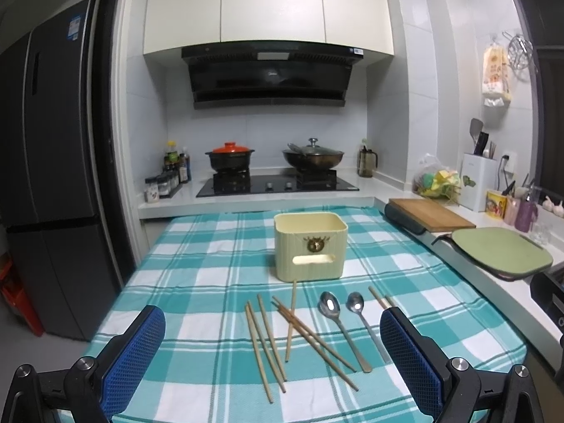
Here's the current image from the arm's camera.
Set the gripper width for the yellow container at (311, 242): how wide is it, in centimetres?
16.0 centimetres.
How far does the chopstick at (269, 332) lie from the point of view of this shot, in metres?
0.436 metres.
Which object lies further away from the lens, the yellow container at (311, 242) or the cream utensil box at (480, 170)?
The cream utensil box.
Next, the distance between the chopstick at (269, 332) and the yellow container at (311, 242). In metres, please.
0.214 metres.
